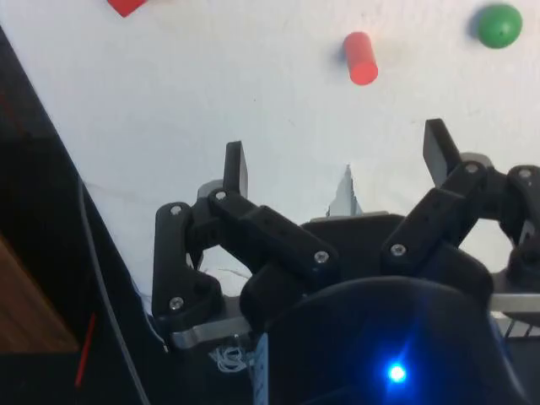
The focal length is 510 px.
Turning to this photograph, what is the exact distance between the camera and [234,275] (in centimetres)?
89.8

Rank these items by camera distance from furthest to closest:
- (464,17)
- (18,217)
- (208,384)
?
(18,217), (208,384), (464,17)

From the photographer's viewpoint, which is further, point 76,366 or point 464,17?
point 76,366

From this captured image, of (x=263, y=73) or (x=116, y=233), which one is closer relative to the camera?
(x=263, y=73)

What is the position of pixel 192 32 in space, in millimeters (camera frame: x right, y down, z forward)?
(-86, -195, 563)

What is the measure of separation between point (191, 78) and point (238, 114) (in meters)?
0.07

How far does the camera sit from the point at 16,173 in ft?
4.96

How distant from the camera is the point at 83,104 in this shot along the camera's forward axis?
2.077ft

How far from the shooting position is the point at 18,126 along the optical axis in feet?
5.28

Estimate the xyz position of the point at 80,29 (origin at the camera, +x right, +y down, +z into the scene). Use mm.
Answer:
(-207, -198, 561)

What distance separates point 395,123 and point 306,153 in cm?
12.1

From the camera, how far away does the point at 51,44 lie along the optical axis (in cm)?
57.5

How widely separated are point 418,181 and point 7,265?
0.70 meters

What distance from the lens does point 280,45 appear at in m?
0.57

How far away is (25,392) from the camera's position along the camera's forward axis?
1.10m

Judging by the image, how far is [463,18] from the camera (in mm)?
550

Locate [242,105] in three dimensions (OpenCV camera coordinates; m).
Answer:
(-0.036, -0.131, 0.633)

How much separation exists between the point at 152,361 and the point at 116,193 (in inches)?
20.70

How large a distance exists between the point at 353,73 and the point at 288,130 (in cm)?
14.7

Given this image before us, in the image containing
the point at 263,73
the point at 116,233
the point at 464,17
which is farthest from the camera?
the point at 116,233

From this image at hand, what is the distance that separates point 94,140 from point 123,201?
11.5 cm

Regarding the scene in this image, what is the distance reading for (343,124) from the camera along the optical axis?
65.4 centimetres
